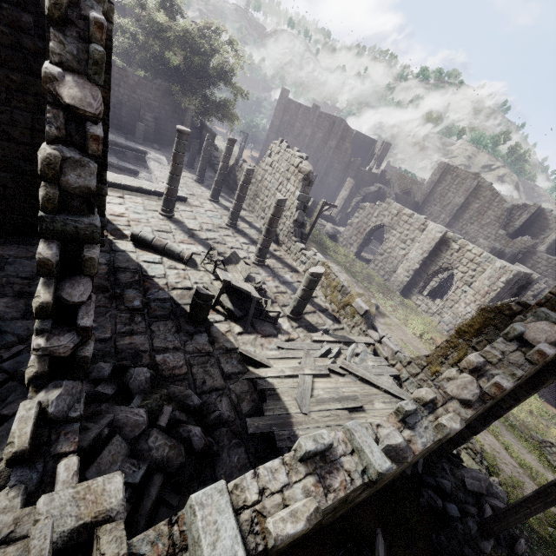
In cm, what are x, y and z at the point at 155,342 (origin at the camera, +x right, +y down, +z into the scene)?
(-317, 168, 723)

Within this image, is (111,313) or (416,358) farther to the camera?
(416,358)

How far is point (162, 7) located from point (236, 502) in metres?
32.7

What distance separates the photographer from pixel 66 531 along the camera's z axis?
2361 millimetres

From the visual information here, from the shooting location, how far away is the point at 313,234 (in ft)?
89.7

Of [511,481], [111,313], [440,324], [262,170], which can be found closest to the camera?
[111,313]

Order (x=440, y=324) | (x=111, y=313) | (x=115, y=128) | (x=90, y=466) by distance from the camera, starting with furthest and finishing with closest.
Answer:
(x=115, y=128)
(x=440, y=324)
(x=111, y=313)
(x=90, y=466)

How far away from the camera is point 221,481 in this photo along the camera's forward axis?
3.53 m

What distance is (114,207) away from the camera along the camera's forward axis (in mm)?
12242

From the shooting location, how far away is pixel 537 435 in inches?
498

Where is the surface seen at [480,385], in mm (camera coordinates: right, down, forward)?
(4033, 2133, 5527)

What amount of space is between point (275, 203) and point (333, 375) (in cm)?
720

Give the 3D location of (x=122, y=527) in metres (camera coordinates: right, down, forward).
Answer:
(-1.41, 2.26, 2.51)

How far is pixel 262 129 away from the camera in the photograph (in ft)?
202

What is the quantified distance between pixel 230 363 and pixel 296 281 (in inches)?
253

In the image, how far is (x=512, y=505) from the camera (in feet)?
20.5

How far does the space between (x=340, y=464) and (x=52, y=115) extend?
6.46m

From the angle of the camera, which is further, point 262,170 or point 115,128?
point 115,128

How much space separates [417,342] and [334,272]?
8260 mm

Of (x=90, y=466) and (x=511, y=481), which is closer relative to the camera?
(x=90, y=466)

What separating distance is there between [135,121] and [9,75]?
20359 millimetres

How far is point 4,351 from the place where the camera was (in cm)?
557

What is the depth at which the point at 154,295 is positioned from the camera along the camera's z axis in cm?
863
